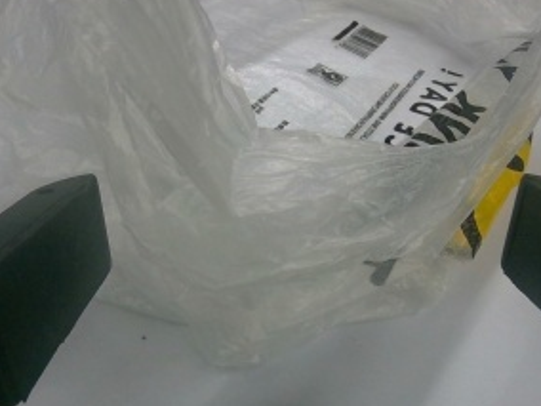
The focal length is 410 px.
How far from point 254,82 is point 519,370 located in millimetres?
184

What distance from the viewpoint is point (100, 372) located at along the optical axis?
5.24 inches

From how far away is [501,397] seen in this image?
0.141m

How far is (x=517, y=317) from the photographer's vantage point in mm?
161

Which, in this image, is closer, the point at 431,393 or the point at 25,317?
the point at 25,317

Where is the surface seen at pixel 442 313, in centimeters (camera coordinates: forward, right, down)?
(15.9, 6.7, 4.3)

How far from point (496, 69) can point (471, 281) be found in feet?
0.395

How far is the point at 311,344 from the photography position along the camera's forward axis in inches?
5.75

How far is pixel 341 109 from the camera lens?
8.96 inches

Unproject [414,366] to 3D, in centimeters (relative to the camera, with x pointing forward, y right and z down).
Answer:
(14.4, 5.1, 5.8)

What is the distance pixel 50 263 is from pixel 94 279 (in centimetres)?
1.6

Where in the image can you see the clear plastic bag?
(275, 182)

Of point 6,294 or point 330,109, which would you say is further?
point 330,109

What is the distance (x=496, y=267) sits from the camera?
6.88 inches

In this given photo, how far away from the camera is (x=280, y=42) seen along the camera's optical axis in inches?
10.32

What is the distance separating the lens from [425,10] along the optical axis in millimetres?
304

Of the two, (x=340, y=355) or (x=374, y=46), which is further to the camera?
(x=374, y=46)

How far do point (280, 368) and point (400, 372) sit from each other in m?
0.042
